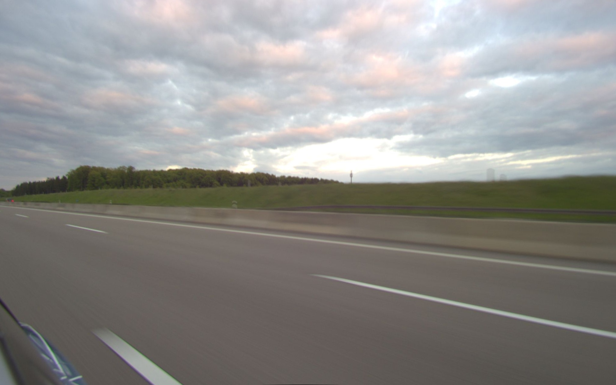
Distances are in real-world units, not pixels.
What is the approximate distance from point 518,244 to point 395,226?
3315mm

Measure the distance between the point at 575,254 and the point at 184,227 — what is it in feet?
48.8

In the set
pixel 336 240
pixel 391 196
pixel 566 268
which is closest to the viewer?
pixel 566 268

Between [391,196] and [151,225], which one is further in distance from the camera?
[391,196]

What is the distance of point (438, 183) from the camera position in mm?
34369

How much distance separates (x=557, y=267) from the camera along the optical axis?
254 inches

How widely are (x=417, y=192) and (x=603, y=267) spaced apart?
2851 centimetres

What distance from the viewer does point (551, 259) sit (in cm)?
727

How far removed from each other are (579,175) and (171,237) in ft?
105

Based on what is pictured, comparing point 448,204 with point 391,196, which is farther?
point 391,196

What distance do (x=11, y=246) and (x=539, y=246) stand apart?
49.1 ft

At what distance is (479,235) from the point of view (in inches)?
338

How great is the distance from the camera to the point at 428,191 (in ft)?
110

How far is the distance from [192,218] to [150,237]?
21.0 ft

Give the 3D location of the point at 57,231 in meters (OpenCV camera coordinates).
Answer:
(-11.36, 1.80, 14.81)

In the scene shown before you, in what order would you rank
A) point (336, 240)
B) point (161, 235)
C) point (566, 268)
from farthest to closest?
point (161, 235)
point (336, 240)
point (566, 268)

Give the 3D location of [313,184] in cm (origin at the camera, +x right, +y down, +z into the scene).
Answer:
(152, -97, 4692)

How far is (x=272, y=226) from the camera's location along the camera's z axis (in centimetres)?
1380

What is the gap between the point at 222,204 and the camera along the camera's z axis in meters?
53.6

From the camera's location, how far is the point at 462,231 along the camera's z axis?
8899mm

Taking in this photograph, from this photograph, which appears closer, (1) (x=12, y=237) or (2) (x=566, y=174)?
(1) (x=12, y=237)

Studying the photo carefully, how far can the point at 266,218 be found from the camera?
14.3 m

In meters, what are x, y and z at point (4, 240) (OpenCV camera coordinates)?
(-10.84, 1.72, 11.63)
